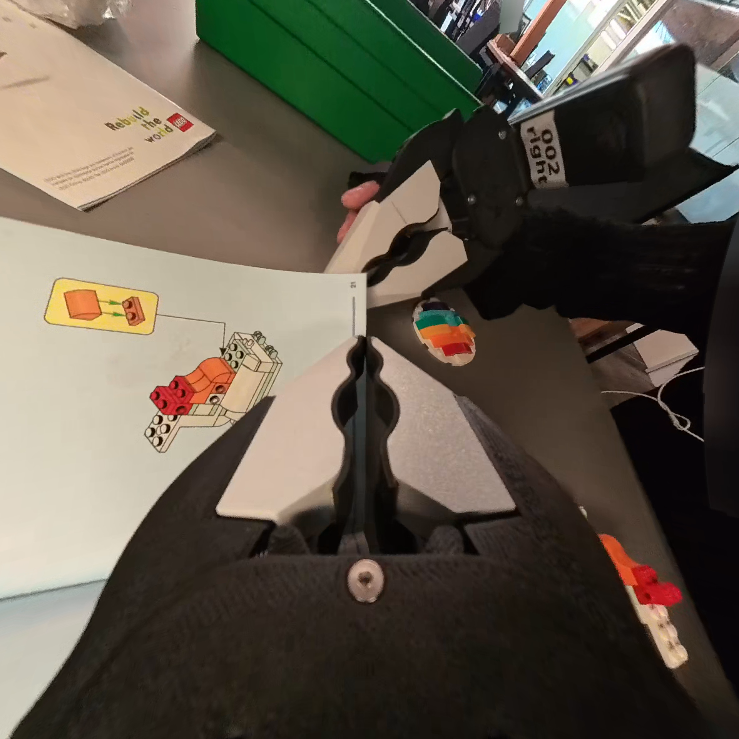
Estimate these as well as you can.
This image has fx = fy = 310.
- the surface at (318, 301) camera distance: 16.7 cm
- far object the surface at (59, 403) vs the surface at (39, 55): the surface at (39, 55)
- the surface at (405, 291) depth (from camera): 18.4 cm
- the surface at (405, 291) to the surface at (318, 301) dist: 5.3 cm
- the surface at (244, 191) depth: 22.1 cm
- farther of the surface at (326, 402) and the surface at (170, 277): the surface at (170, 277)
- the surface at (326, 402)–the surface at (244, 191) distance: 20.2 cm
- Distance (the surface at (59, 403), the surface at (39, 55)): 22.8 cm
